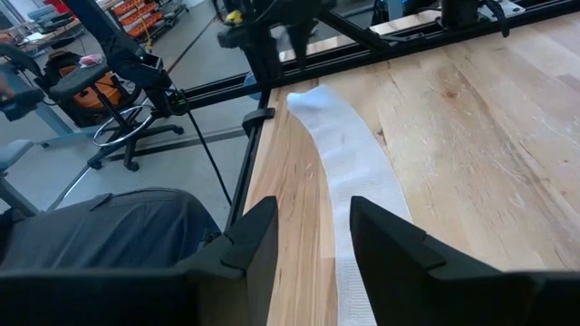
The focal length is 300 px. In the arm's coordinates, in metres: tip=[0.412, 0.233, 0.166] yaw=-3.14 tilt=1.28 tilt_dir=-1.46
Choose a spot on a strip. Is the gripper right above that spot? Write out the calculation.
Strip: at (361, 176)
Where the gripper would land: below the picture
Error right in the picture ≈ 0.020 m
Error up in the picture ≈ 0.186 m
Picture right, in the arm's axes = (cos(yaw), sin(yaw)) = (cos(-3.14), sin(-3.14)) = (-1.000, -0.002)
Picture up, in the arm's axes = (-sin(yaw), cos(yaw)) = (0.002, -1.000)
Move = error right * picture right + error up * picture up = 0.020 * (-1.000, -0.002) + 0.186 * (0.002, -1.000) = (-0.020, -0.186) m
Goal = tip + move = (0.412, 0.233) + (-0.020, -0.186) = (0.392, 0.047) m
Distance to move = sqrt((-0.020)^2 + (-0.186)^2) = 0.187 m
Lined up (within 0.02 m)? 0.187 >= 0.02, so no
